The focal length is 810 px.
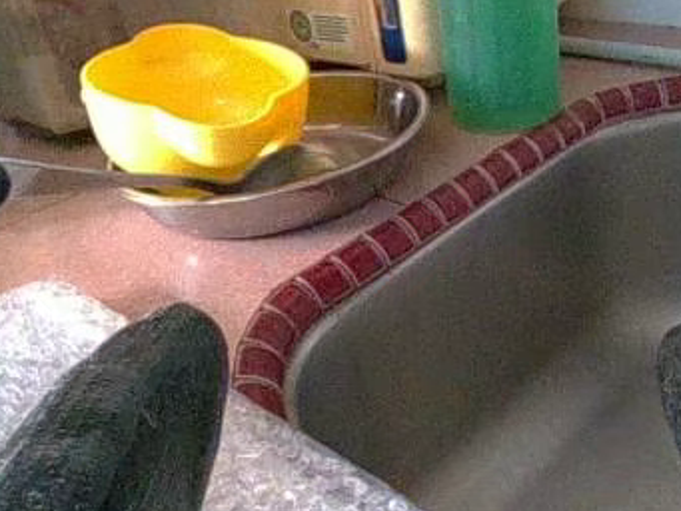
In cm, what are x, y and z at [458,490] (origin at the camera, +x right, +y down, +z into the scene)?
(5.9, 11.7, 39.2)

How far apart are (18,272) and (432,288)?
0.630 ft

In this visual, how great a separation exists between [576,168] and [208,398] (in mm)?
362

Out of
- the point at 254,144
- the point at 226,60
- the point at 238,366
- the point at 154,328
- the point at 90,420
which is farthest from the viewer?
the point at 226,60

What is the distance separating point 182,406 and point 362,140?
0.354 meters

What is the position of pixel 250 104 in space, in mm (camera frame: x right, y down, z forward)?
(-45, -76, 409)

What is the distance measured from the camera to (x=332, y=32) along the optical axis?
47.9 centimetres

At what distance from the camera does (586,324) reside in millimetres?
456

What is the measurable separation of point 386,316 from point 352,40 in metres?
0.195

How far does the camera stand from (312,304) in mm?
324

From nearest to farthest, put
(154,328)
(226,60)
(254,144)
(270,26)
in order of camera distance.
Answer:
(154,328), (254,144), (226,60), (270,26)

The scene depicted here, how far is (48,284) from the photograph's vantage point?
0.331 m

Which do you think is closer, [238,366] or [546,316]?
[238,366]

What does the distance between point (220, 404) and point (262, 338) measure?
7.92 inches

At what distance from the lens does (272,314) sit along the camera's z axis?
0.314m

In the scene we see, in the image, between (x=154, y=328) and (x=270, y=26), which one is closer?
(x=154, y=328)

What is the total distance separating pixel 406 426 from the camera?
0.368 metres

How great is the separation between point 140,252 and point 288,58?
0.392ft

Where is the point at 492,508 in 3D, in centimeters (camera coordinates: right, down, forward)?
(7.6, 12.6, 39.2)

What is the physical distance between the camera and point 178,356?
9.0 centimetres

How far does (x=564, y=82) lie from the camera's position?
0.458 m

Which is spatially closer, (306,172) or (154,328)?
(154,328)

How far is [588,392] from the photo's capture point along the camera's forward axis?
443 millimetres
